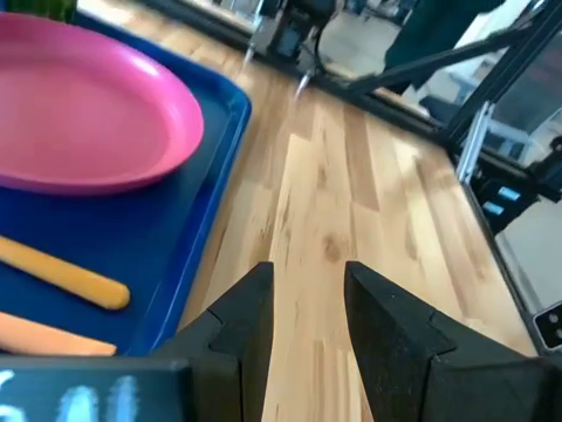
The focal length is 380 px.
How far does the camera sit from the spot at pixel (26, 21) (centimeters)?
Approx. 37.4 centimeters
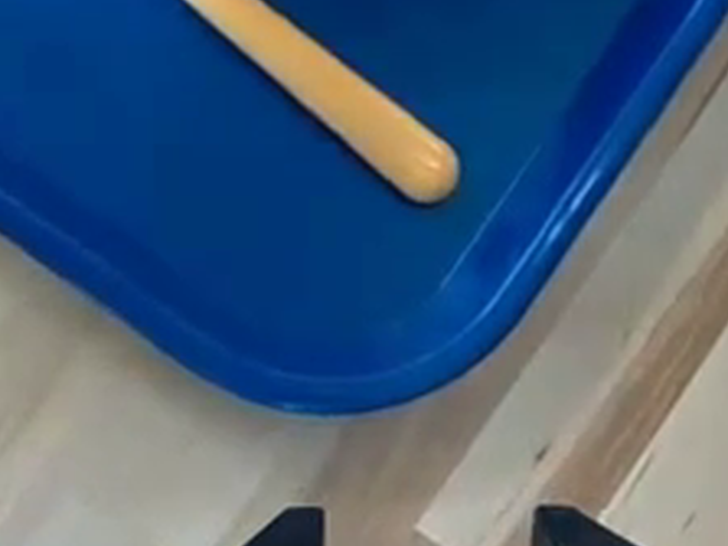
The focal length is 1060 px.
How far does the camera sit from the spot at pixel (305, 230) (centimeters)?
Approx. 31.7 centimeters
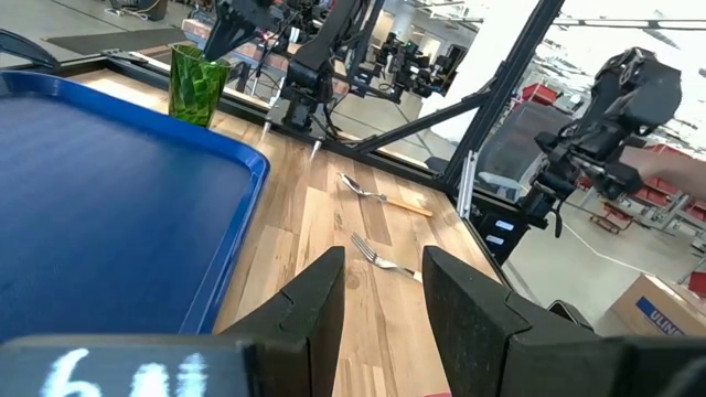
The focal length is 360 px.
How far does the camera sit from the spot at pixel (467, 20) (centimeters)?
Approx. 452.7 centimeters
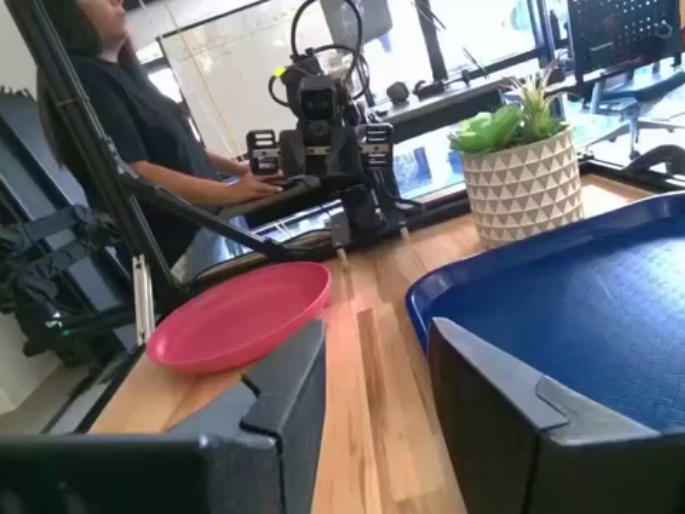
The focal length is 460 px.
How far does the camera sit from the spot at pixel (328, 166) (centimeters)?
Approx. 55.2 centimeters
